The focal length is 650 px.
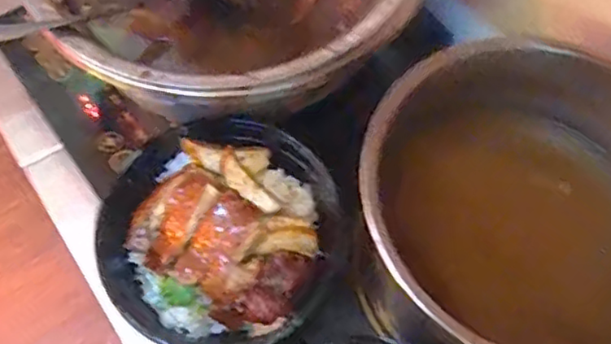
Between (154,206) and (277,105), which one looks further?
(277,105)

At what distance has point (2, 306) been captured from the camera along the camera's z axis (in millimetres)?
1508

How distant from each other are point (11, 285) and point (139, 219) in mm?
1237

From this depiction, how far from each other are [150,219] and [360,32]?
195 mm

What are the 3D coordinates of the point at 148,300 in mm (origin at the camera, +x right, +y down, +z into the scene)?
(-109, 89, 453)

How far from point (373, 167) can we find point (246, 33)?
213 mm

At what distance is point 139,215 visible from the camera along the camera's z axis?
45.3 cm

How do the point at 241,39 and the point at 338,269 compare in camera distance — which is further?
the point at 241,39

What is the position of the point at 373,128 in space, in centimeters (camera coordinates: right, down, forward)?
(4.2, -2.7, 40.0)

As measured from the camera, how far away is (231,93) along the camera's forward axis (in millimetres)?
424

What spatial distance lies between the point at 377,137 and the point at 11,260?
1.38 meters

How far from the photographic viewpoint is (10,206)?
1573 millimetres

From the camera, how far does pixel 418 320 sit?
1.561ft

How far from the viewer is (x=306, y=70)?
17.12 inches

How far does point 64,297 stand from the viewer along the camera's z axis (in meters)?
1.52

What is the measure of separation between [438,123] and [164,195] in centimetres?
20.9

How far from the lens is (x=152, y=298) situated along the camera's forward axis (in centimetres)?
45.1

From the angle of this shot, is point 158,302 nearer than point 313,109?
Yes

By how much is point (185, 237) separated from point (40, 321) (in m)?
1.22

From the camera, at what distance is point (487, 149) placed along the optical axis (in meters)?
0.48

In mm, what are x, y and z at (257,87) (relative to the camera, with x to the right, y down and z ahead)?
(-32, -56, 426)
